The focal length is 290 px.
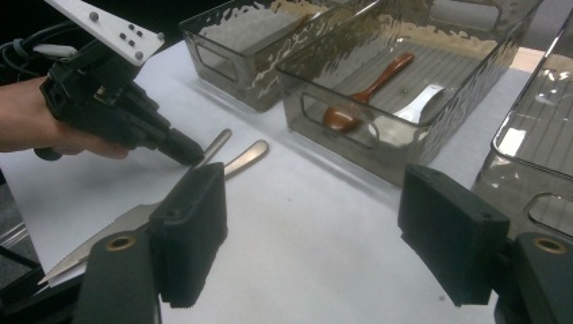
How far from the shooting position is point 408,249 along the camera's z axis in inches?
8.86

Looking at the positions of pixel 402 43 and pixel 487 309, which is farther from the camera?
pixel 402 43

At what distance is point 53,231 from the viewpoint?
0.28 meters

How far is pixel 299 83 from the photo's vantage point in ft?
0.88

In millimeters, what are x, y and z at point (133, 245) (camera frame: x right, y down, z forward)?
(-32, 18, 62)

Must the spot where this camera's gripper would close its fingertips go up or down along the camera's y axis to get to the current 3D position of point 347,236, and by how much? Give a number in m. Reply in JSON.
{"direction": "down", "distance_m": 0.054}

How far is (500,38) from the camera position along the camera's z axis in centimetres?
35.5

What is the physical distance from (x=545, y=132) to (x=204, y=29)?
0.42 m

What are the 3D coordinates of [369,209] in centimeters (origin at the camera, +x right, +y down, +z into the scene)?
(7.2, 4.1, 25.2)

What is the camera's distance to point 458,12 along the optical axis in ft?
1.22

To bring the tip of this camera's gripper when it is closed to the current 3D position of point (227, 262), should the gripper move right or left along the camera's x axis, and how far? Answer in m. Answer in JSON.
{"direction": "left", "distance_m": 0.056}

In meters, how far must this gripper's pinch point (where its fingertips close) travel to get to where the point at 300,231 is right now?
0.14

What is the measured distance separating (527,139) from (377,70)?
0.599 ft

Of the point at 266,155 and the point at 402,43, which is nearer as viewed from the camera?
the point at 266,155

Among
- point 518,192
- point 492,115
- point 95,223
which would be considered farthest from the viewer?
point 492,115

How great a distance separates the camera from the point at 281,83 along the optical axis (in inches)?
11.38

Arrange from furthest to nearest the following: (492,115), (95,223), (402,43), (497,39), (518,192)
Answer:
(402,43), (497,39), (492,115), (95,223), (518,192)

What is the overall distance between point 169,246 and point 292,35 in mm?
313

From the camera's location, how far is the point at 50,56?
0.24 meters

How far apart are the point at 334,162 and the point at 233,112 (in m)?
0.15

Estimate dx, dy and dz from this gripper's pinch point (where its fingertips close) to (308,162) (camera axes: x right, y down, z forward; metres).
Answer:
(0.014, -0.006, 0.185)

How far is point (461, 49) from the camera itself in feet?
1.27

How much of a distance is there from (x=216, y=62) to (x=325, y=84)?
136 mm

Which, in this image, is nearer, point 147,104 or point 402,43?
point 147,104

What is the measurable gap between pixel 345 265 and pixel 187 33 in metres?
0.33

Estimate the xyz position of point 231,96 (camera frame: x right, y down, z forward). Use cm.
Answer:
(-7.3, -8.8, 39.3)

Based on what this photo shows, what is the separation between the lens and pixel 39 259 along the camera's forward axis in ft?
0.86
